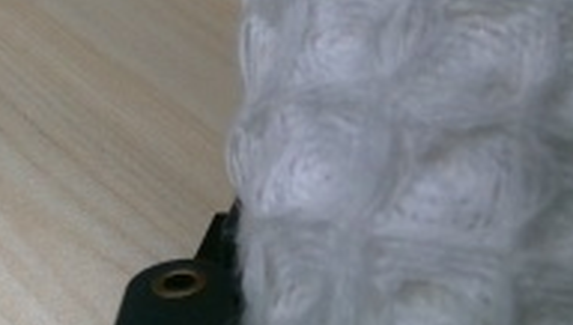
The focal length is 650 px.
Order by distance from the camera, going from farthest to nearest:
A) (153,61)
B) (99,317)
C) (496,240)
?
(153,61) → (99,317) → (496,240)

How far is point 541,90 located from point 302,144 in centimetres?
2.5

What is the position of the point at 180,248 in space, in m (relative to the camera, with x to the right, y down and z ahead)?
(-0.021, 0.017, 0.136)

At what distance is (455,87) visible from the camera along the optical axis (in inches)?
2.47

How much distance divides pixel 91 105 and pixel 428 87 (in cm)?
10.5

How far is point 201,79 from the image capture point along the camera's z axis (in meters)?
0.15

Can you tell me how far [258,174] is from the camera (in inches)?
2.77

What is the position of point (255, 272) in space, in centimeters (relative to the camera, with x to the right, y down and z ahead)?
(-0.3, 1.1, 6.9)

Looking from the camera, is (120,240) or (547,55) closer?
(547,55)

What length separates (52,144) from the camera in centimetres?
14.8

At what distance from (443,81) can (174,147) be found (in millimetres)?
91

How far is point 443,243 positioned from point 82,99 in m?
0.11

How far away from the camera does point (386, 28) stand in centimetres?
6.6

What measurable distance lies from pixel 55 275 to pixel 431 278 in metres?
0.10

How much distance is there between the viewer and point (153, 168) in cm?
14.3

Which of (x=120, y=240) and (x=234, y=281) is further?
(x=120, y=240)

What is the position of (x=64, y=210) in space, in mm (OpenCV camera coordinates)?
(-46, 10, 142)

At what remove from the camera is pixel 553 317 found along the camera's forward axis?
5.9 centimetres

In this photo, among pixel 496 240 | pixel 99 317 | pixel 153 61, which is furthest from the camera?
pixel 153 61

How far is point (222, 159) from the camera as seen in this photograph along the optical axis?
0.14 metres

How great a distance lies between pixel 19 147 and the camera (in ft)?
0.49

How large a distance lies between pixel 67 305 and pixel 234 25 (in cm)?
7.1

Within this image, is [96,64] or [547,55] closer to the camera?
[547,55]
